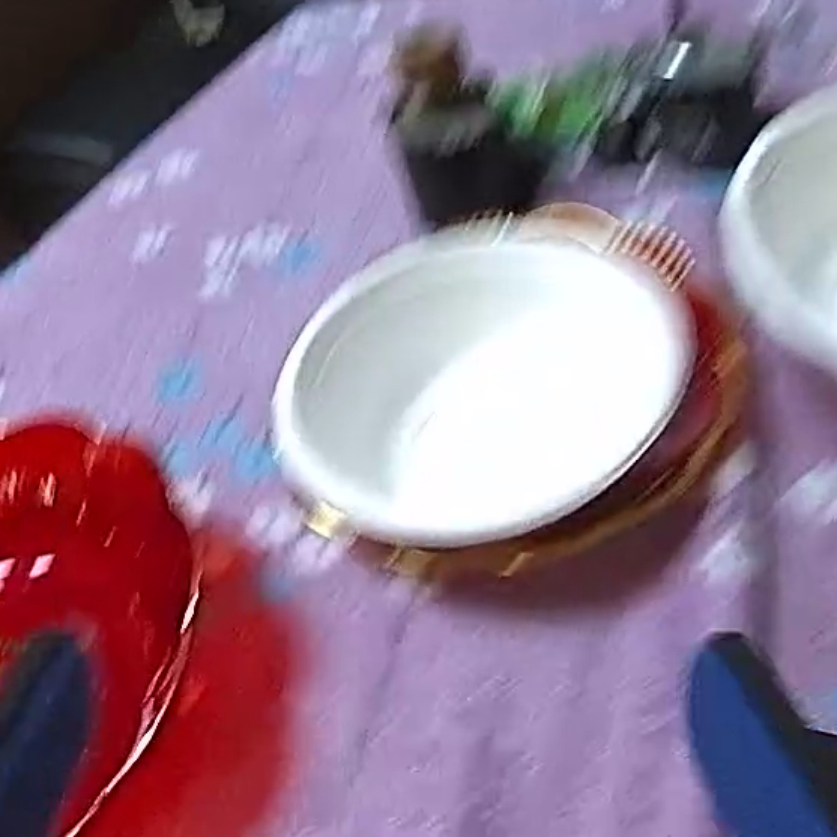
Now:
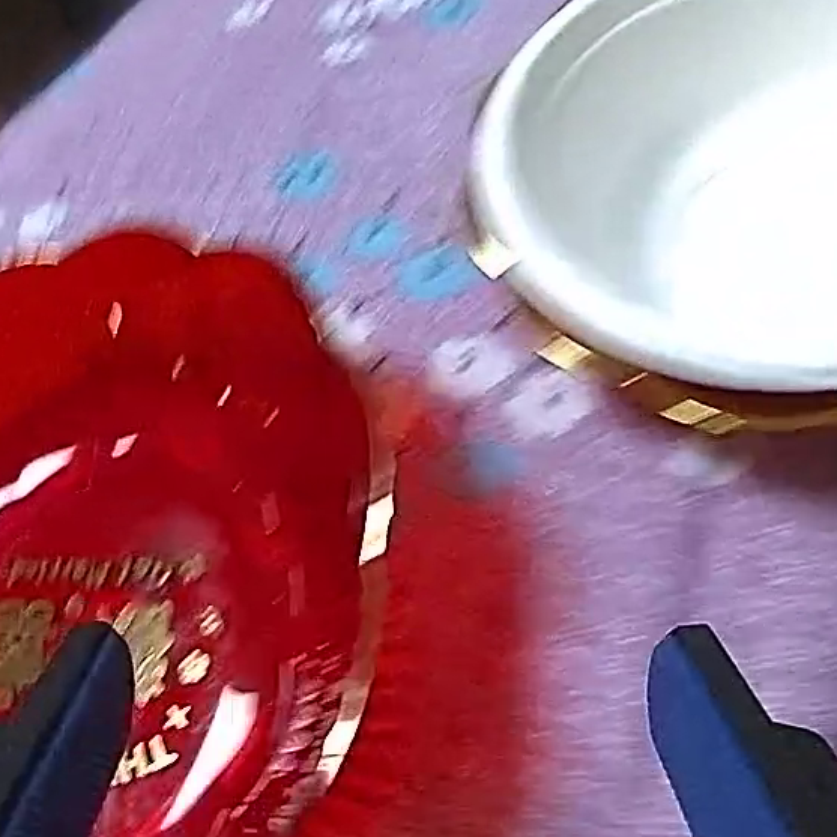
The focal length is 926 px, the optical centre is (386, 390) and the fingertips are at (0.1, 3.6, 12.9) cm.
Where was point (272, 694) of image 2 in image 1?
[129, 721]
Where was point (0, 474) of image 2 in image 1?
out of view
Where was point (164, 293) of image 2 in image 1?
[73, 464]
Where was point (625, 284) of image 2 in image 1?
[367, 478]
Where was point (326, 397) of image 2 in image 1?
[173, 542]
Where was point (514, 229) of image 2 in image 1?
[290, 444]
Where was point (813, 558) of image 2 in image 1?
[473, 648]
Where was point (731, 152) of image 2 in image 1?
[460, 389]
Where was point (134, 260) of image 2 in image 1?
[55, 440]
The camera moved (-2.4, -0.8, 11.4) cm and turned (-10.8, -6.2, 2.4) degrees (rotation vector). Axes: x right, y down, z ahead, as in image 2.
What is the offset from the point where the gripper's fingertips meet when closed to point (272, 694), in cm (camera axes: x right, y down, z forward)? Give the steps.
In image 1: (129, 721)
Lens distortion: too large to triangulate
Depth by eye ≈ 18.2 cm
Right of the camera ≈ -2.4 cm
Down from the camera ≈ 6.2 cm
Offset = (right, down, depth) - fingertips = (-2.4, 6.2, 18.2) - (0.1, 3.6, 12.9) = (-2.5, 2.6, 5.3) cm
Is that point where the fingertips would close? no
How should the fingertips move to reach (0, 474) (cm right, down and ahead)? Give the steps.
In image 1: out of view, so can't triangulate
Depth by eye ≈ 24.5 cm
Right of the camera ≈ -10.9 cm
Down from the camera ≈ 2.4 cm
Offset = (right, down, depth) - fingertips = (-10.9, 2.4, 24.5) - (0.1, 3.6, 12.9) = (-11.0, -1.2, 11.6) cm
Is that point where the fingertips would close? no
